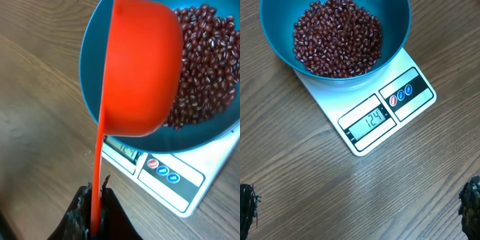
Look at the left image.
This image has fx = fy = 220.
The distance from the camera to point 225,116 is 19.6 centimeters.
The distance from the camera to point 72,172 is 36.5 centimeters.
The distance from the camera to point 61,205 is 37.7 centimeters.
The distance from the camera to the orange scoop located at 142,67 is 9.3 centimeters.
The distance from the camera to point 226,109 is 20.2 centimeters.
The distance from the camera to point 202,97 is 20.7 centimeters.
